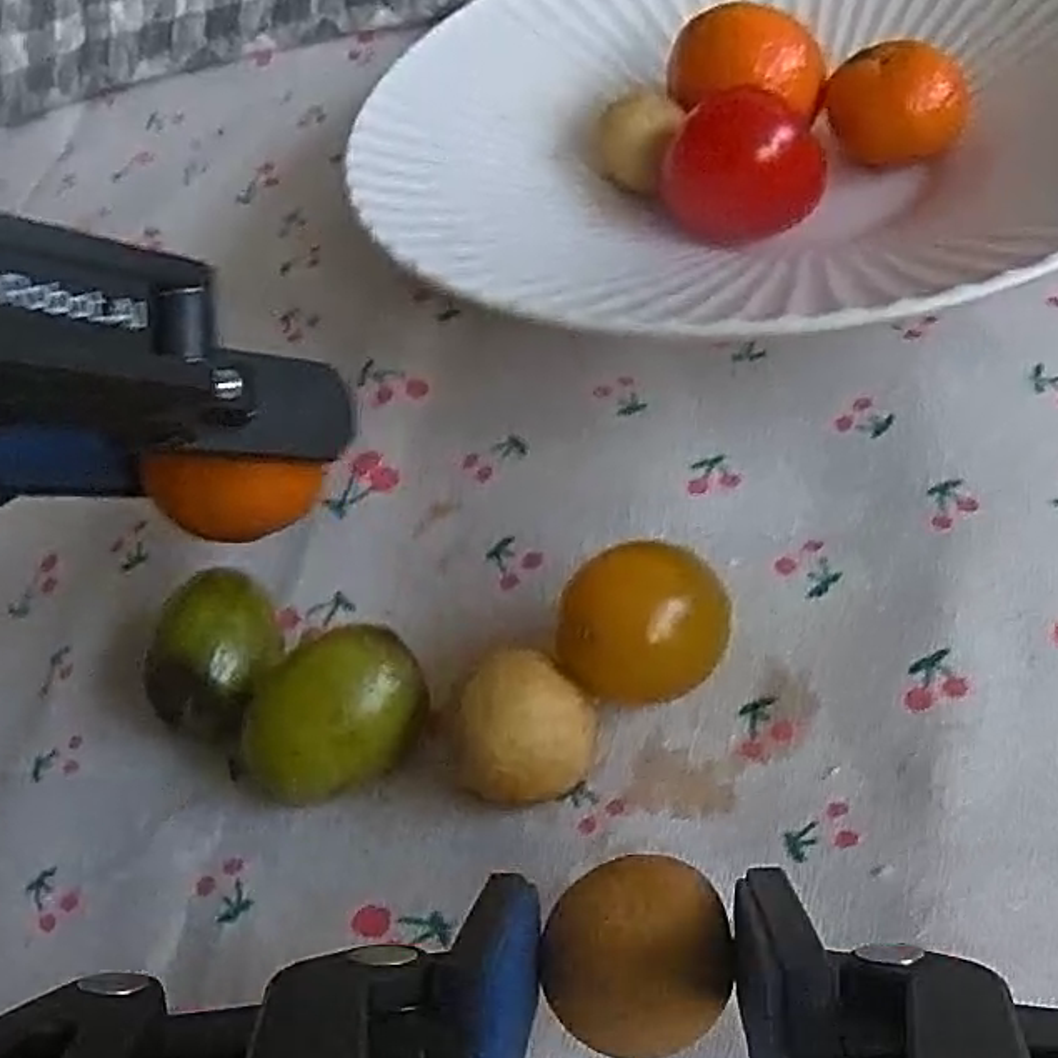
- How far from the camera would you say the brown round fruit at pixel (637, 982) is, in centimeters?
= 12.3
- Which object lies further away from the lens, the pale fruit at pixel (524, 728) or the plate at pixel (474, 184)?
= plate
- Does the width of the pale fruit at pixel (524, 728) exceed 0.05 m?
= no
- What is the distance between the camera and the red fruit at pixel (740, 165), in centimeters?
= 27.4
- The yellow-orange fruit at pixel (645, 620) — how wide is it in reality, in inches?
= 1.2
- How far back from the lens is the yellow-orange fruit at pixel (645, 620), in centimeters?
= 20.7
